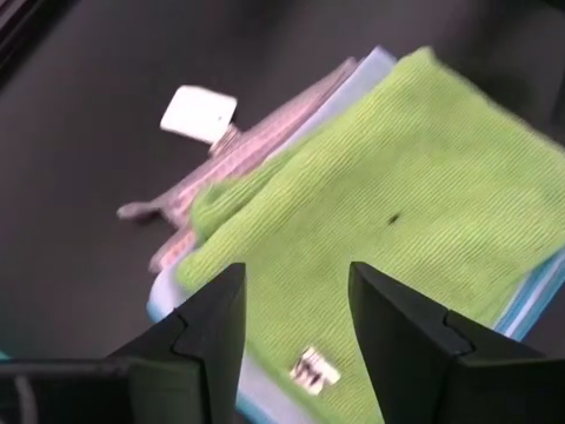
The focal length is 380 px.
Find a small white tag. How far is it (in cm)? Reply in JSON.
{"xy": [314, 375], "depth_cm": 19.1}
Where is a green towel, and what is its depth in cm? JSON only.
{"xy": [427, 190], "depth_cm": 21.8}
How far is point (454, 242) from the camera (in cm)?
20.8
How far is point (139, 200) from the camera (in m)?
0.270
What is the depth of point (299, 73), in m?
0.295
